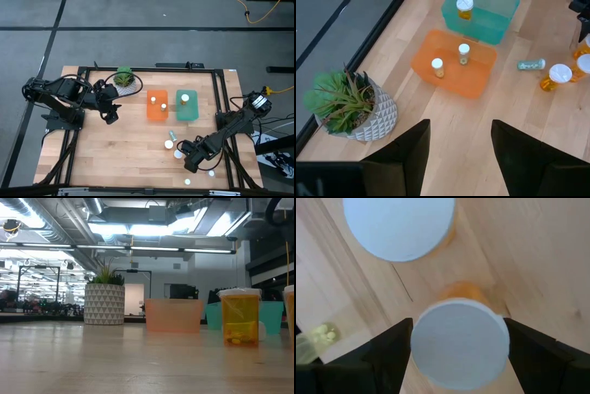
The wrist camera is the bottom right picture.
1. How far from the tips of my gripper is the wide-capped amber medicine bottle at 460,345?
about 3.1 centimetres
